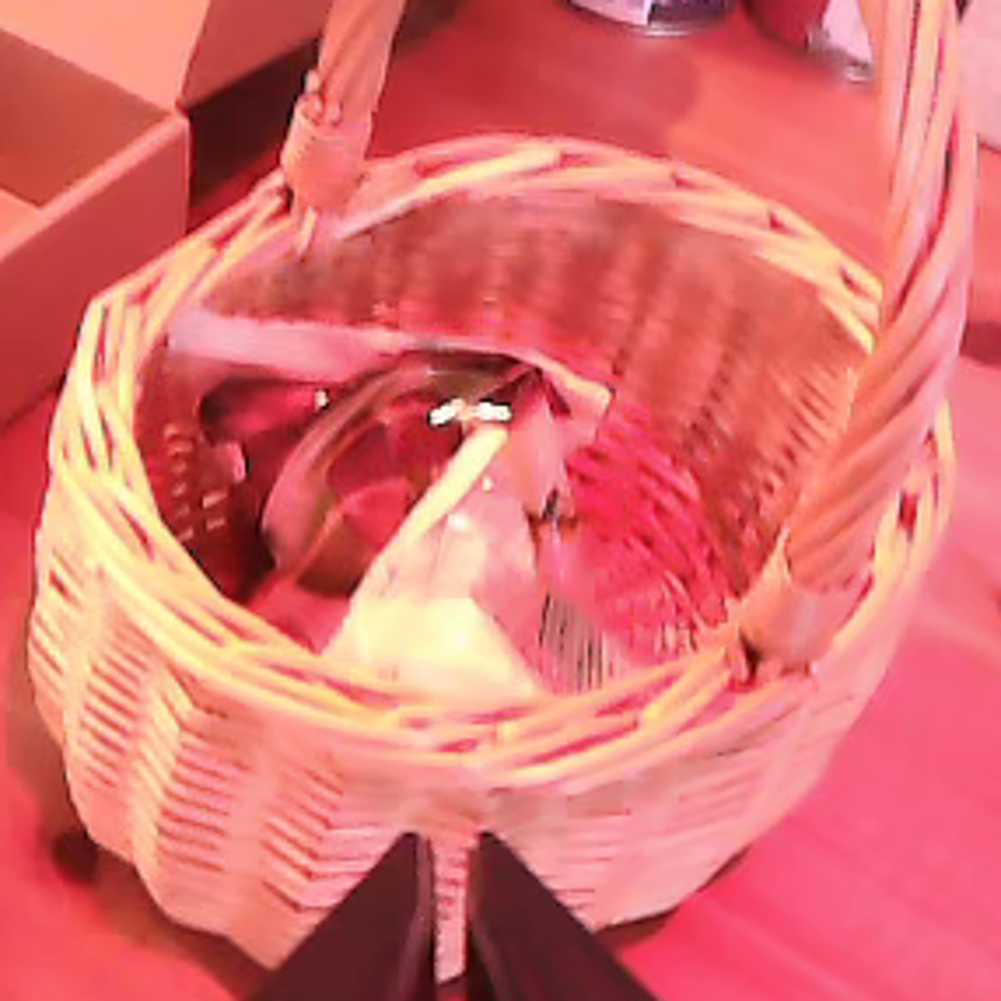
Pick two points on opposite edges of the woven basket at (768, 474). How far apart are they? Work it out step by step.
Actual size ≈ 18.2 cm
Edge pixels: (266, 183), (905, 619)
Apparent size = √((905 - 266)² + (619 - 183)²) = 774 px
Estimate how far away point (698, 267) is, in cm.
43.0
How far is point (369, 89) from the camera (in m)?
0.360
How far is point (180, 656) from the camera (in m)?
0.303
